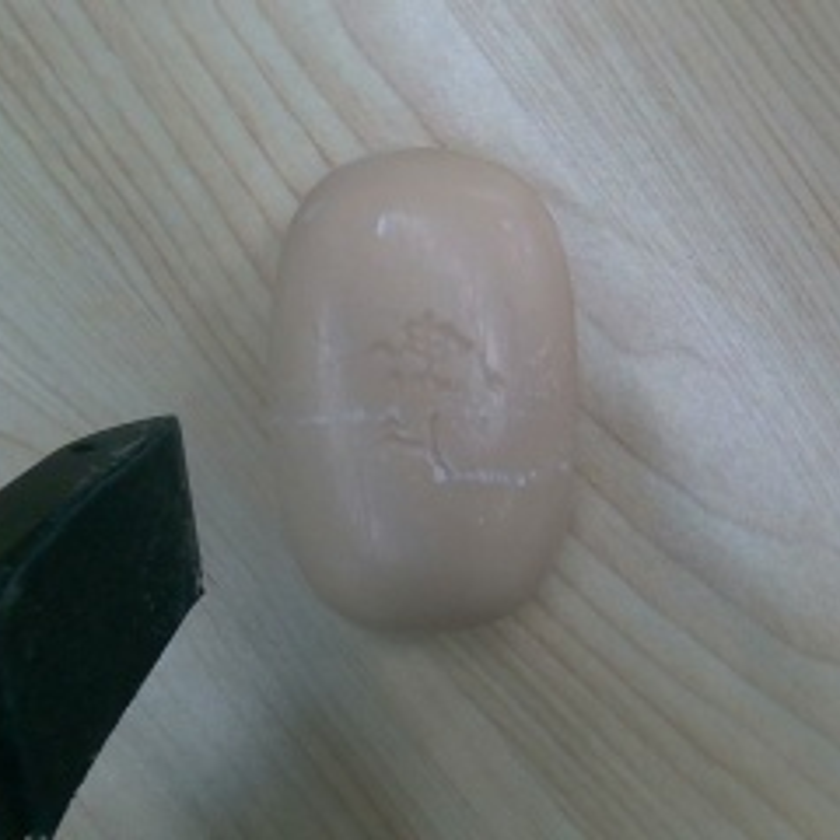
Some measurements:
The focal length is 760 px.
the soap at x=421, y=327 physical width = 5.5 cm
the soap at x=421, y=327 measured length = 8.8 cm
